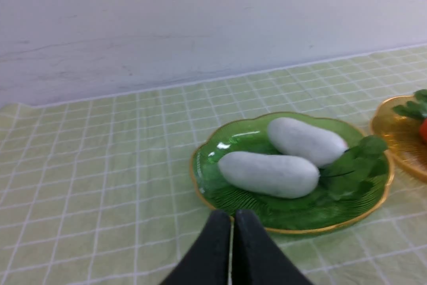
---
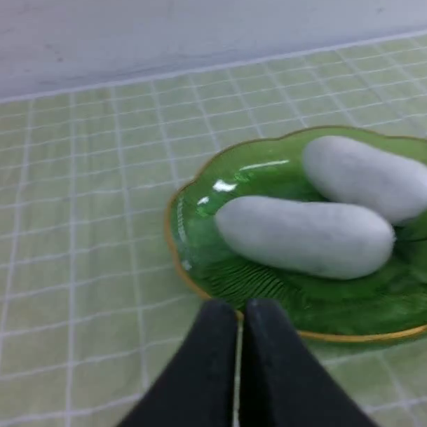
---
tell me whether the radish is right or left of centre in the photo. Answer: right
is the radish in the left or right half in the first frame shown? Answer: right
